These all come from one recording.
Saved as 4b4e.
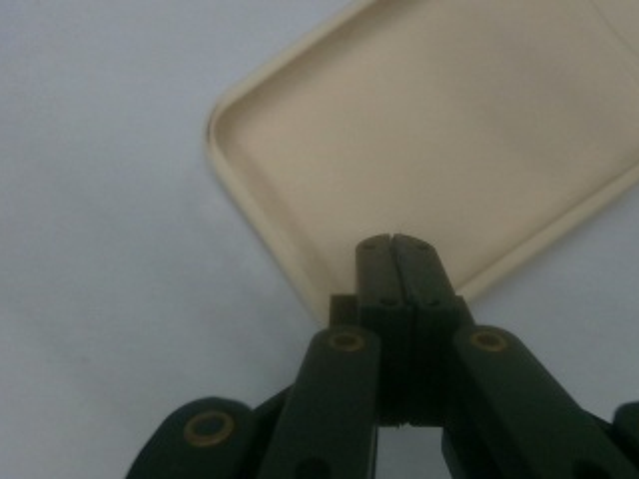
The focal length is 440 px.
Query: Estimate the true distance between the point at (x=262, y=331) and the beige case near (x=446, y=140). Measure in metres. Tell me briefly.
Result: Close to 0.075 m.
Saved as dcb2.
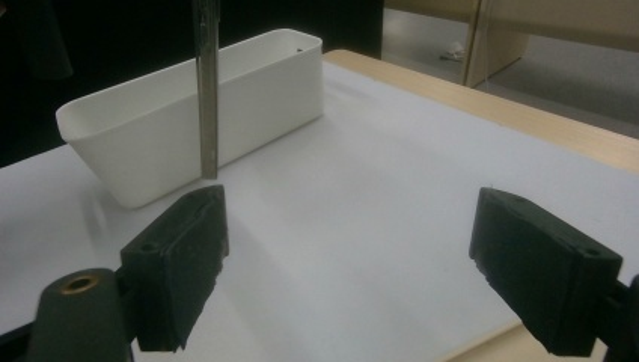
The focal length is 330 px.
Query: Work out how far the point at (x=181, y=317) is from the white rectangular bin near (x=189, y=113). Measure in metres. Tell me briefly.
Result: About 0.280 m, straight-line.
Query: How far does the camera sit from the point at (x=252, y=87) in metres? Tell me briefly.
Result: Looks like 0.343 m.
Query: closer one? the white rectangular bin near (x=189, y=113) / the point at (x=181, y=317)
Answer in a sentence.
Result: The point at (x=181, y=317) is closer to the camera.
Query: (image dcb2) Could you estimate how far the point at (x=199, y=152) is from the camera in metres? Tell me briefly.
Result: Somewhere near 0.343 m.
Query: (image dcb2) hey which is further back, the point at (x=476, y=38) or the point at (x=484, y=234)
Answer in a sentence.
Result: The point at (x=476, y=38) is more distant.
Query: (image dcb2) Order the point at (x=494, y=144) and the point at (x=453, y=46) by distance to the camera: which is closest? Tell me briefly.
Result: the point at (x=494, y=144)
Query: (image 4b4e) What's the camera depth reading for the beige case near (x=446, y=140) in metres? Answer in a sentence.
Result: I'd say 0.122 m.
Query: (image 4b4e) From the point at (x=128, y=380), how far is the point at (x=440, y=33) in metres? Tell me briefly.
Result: About 0.134 m apart.
